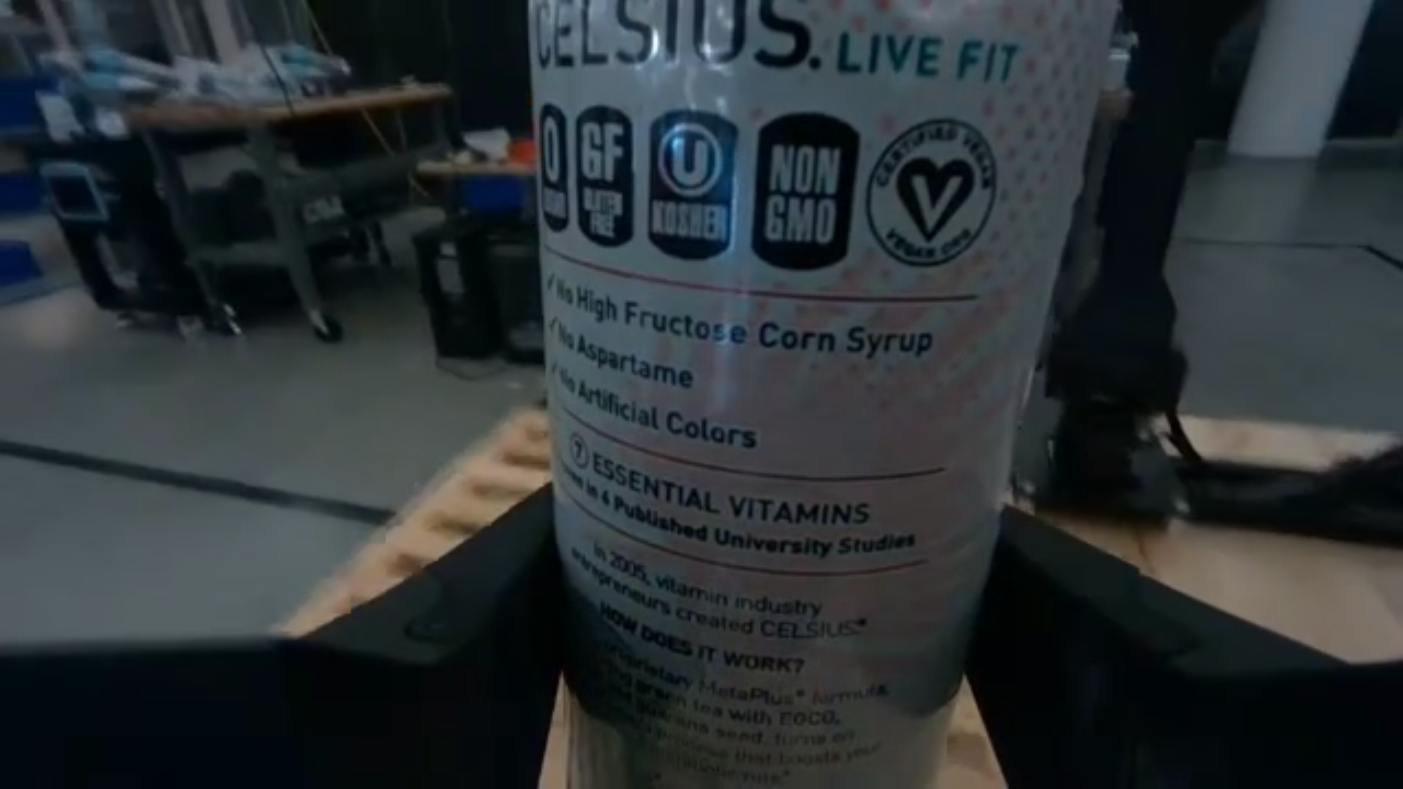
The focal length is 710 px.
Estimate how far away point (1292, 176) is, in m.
5.17
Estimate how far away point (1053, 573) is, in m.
0.08
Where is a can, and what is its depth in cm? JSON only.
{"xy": [812, 373], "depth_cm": 6.0}
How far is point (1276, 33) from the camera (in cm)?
504.4
